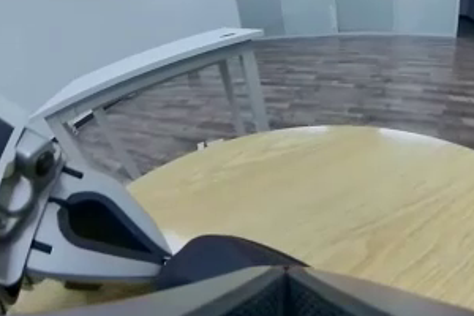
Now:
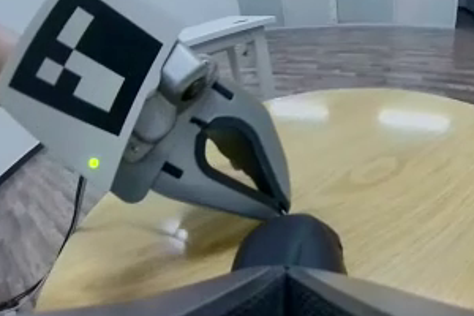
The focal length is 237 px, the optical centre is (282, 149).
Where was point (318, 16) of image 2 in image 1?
[318, 25]
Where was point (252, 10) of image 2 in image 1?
[252, 19]
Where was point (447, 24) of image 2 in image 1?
[449, 33]
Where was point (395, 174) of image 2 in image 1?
[362, 262]
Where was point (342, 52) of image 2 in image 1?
[341, 63]
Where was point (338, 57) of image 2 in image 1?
[337, 68]
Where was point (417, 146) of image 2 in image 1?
[399, 215]
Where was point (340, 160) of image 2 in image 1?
[295, 234]
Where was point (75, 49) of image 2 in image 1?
moved
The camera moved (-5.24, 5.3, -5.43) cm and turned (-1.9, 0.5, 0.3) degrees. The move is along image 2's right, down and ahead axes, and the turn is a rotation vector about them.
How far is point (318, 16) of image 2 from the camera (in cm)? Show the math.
In image 1: (318, 25)
Lens distortion: too large to triangulate
Estimated depth ~ 431.9 cm
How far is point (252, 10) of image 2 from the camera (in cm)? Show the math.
In image 1: (252, 19)
Lens distortion: too large to triangulate
Estimated depth ~ 470.7 cm
